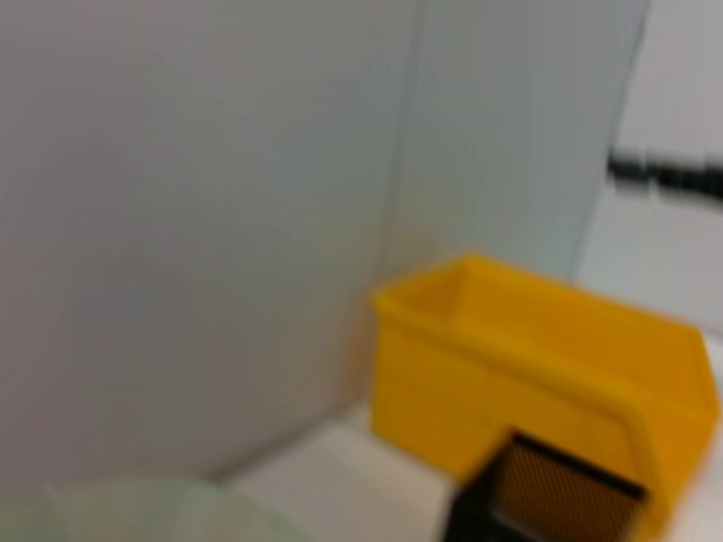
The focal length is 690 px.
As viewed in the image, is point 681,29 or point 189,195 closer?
point 189,195

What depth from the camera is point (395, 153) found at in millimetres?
530

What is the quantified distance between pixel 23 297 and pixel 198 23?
0.538ft

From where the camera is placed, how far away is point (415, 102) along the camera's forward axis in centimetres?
52.5

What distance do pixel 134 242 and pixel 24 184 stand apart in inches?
2.75

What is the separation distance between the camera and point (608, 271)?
36.78 inches

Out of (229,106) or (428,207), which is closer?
(229,106)

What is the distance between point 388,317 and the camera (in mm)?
530

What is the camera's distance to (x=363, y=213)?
0.525 metres

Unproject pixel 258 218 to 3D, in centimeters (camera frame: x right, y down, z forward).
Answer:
(-6.1, -3.6, 44.0)

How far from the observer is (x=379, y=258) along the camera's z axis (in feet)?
1.848

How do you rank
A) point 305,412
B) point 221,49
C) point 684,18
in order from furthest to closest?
point 684,18
point 305,412
point 221,49

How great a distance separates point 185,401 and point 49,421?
9.3 centimetres

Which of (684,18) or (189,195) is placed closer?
(189,195)

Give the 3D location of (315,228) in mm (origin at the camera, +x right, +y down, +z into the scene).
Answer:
(-27, -32, 487)

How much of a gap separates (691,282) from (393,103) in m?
0.553

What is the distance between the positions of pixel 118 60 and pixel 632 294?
30.31 inches

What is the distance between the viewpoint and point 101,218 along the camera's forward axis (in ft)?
1.164

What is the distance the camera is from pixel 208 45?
1.209ft

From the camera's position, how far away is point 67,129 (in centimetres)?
32.4

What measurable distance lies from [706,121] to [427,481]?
21.27 inches

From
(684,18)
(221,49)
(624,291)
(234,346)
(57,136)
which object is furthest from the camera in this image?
(624,291)

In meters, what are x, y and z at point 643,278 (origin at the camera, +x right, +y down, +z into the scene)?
(0.378, 0.006, 0.907)
